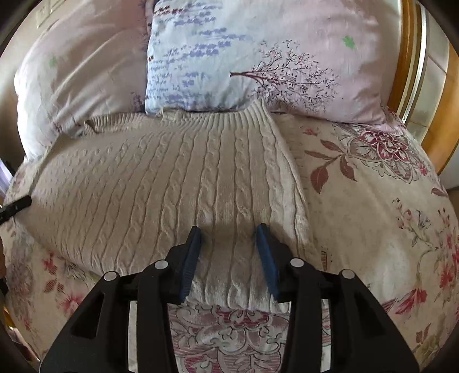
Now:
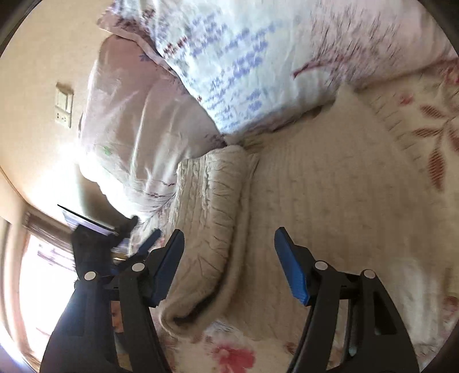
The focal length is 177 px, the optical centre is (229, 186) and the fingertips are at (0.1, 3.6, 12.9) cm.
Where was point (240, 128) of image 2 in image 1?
[164, 96]
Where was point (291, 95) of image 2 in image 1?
[219, 87]
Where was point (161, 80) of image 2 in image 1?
[135, 29]
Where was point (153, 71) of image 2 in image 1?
[136, 19]
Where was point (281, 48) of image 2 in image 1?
[237, 53]
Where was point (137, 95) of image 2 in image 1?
[111, 28]
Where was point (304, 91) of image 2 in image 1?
[231, 90]
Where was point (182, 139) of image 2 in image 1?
[114, 85]
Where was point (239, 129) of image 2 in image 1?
[163, 97]
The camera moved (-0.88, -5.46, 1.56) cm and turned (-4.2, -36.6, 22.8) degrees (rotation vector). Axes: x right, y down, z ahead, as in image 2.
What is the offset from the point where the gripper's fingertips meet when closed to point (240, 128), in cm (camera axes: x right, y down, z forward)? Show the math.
Match in image 1: (164, 96)
Lens distortion: too large to triangulate
Estimated depth: about 22.7 cm
Right of the camera: about 1.6 cm
Down from the camera: about -7.8 cm
From the fingertips = (right, down, depth) - fingertips = (1.6, -7.8, 22.7) - (0.1, 3.6, 12.9) = (1.5, -11.4, 9.8) cm
Between the fingers? no
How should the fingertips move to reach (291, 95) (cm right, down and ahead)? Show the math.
Match in image 1: (219, 87)
Lens distortion: large, but it has little effect on this depth
Without the rotation = (219, 87) rotated by (4.2, 36.6, -22.8) degrees = (292, 46)
Disparity in y = 46 - 95 = -49 px
Pixels from centre = 46 - 186 = -140 px
Depth = (focal length * move down - pixels from centre * move ahead) / disparity = (177 * (-5.46) - (-140) * 1.56) / (-49) = (-966.42 - (-218.4)) / (-49) = -748.02 / (-49) = 15.3 cm
Right of the camera: about 6.3 cm
Down from the camera: about -9.2 cm
From the fingertips = (right, down, depth) - fingertips = (6.3, -9.2, 15.3) - (0.1, 3.6, 12.9) = (6.2, -12.8, 2.4) cm
Between the fingers? no
